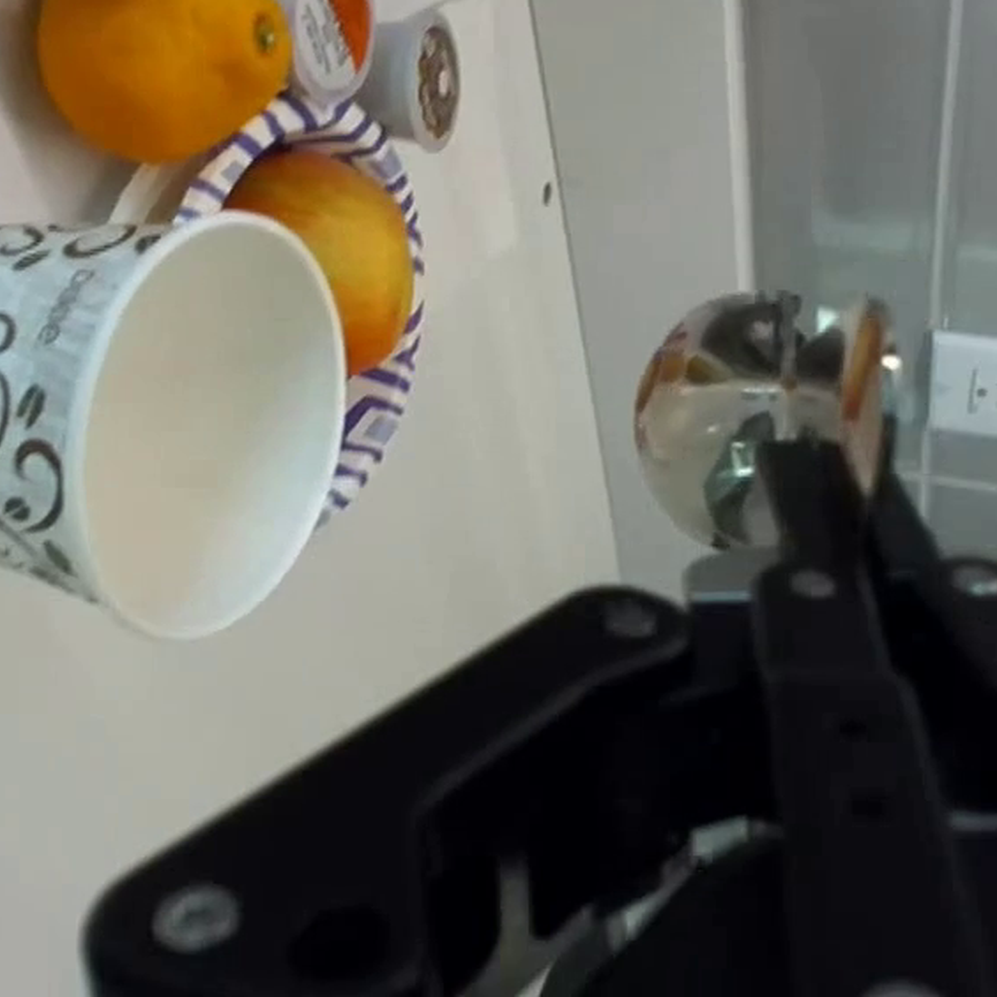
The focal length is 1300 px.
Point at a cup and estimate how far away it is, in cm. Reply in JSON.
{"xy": [46, 389], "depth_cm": 22.7}
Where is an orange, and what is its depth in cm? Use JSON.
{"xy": [165, 48], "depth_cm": 32.8}
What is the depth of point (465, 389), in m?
0.616
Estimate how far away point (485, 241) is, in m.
0.617
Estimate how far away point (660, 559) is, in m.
0.858
